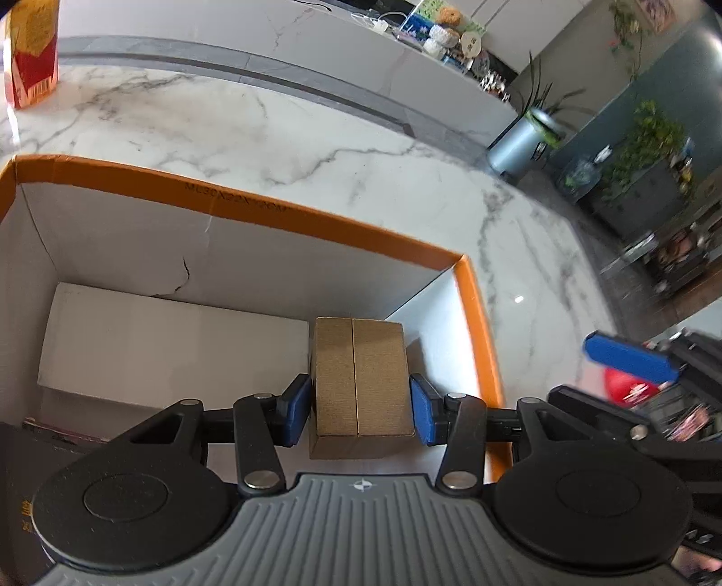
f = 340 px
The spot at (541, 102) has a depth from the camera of 1.531 meters.
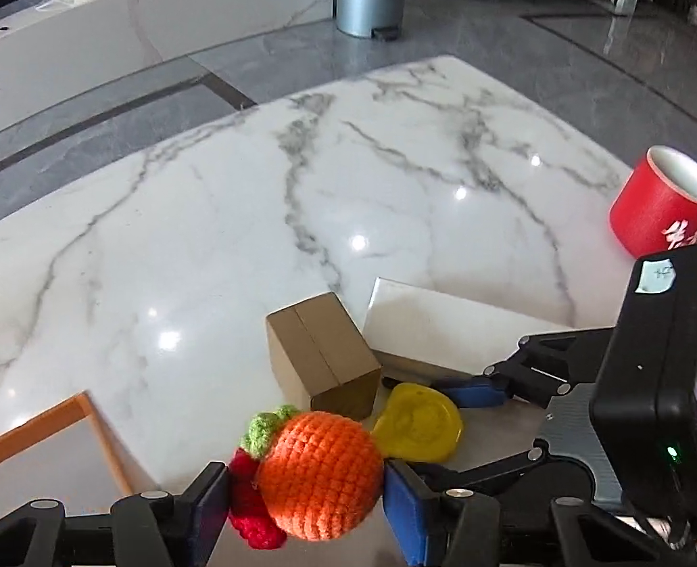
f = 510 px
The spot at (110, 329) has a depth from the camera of 0.329 meters.
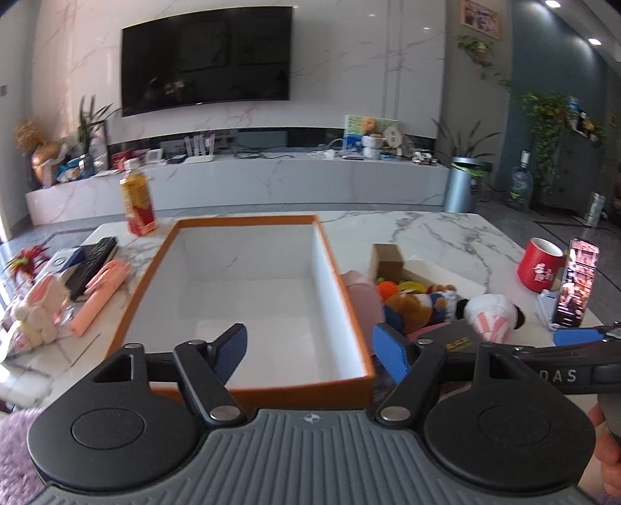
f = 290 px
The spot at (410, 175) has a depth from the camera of 1.903 meters.
